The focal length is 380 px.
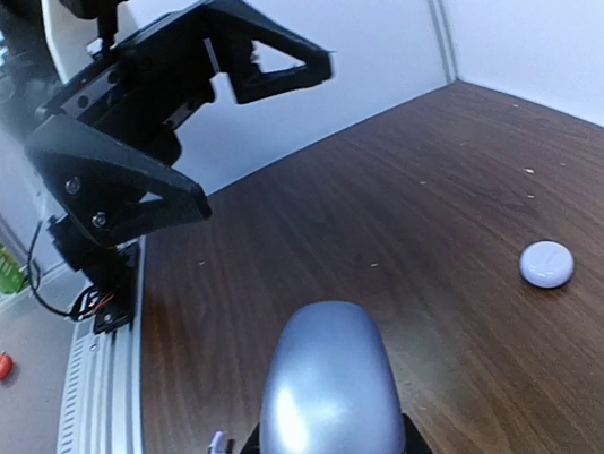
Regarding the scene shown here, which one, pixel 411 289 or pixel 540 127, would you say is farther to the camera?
pixel 540 127

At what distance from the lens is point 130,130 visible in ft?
0.583

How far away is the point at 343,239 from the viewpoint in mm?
449

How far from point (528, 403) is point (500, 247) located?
17.0 cm

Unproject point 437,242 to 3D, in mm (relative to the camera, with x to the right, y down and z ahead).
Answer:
(142, 17, 386)

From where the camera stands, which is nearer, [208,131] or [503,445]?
[503,445]

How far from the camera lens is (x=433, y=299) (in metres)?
0.331

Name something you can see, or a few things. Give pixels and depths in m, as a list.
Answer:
- closed case (328,401): 0.073 m

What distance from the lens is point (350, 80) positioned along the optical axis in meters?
0.726

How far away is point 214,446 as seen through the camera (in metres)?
0.272

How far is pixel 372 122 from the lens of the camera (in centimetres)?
69.0

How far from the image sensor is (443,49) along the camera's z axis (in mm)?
738

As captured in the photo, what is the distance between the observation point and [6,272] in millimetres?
679

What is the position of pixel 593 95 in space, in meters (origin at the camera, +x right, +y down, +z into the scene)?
(0.441, -0.203, 0.442)

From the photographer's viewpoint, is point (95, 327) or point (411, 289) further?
point (95, 327)

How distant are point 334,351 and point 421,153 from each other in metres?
0.507

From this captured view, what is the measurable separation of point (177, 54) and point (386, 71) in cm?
64.7

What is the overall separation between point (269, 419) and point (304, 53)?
0.166 metres
